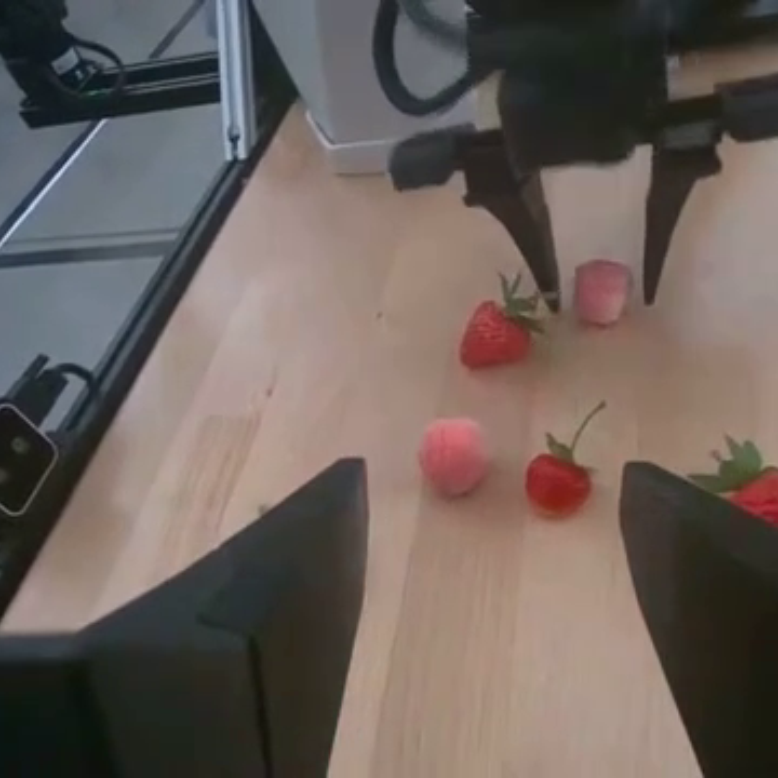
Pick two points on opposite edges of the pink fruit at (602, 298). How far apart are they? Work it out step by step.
True size ≈ 3.3 cm
Endpoints: (600, 325), (605, 260)
Size in pixels = √((605 - 600)² + (325 - 260)²) = 65 px
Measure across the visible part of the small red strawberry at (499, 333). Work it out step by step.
True size ≈ 4.2 cm
Endpoints: (480, 366), (522, 296)
Size in pixels = √((522 - 480)² + (366 - 296)²) = 82 px
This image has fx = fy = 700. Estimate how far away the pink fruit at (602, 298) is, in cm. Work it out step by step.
Distance from the camera = focal length × true size / size in pixels = 700 × 3.3 / 65 = 35.5 cm
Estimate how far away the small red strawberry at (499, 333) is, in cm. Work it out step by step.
Distance from the camera = focal length × true size / size in pixels = 700 × 4.2 / 82 = 35.9 cm
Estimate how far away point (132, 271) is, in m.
2.086
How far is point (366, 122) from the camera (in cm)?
48.7
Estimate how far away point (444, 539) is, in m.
0.301
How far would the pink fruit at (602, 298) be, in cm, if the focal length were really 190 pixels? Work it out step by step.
Distance from the camera = focal length × true size / size in pixels = 190 × 3.3 / 65 = 9.6 cm
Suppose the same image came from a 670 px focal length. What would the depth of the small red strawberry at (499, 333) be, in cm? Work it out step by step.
Distance from the camera = focal length × true size / size in pixels = 670 × 4.2 / 82 = 34.3 cm
